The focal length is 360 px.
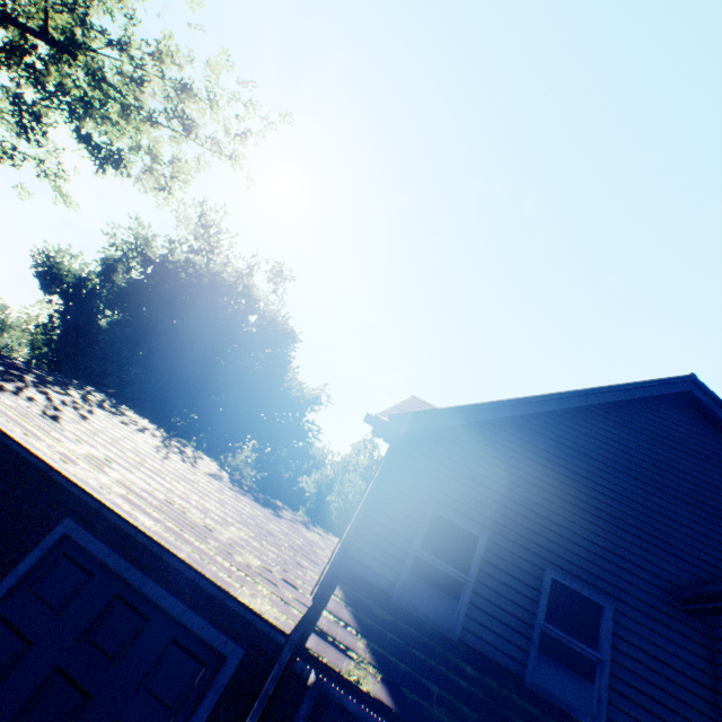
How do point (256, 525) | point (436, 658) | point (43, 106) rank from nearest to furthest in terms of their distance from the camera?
point (436, 658) < point (256, 525) < point (43, 106)

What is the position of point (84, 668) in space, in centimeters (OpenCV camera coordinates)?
(-360, 400, 470)

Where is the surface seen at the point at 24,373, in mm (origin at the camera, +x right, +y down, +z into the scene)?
(-8432, 325, 9039)

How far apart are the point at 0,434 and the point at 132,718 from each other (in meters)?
4.15

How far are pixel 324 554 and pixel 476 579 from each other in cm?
361

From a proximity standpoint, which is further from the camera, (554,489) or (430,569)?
(430,569)

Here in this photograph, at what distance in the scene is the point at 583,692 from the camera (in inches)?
496

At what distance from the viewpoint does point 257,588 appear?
15.2ft

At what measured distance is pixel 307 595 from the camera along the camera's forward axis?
17.3 ft

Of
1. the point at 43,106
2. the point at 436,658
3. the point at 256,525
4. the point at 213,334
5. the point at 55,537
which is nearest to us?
the point at 436,658

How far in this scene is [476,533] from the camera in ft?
19.6

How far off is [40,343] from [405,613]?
82.2 m

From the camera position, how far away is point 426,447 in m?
6.89

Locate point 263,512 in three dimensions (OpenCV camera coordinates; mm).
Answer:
(-2325, 3615, 8602)

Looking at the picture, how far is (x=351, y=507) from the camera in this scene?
123ft

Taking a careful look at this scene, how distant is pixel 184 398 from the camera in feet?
113

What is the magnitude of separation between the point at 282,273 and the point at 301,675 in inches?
1444

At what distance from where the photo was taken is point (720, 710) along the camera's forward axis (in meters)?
4.86

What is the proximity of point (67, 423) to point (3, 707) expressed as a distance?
4.18 m

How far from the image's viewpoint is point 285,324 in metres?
38.9

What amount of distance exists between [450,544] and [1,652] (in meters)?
12.6

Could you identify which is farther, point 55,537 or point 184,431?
point 184,431

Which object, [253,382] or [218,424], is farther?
[218,424]
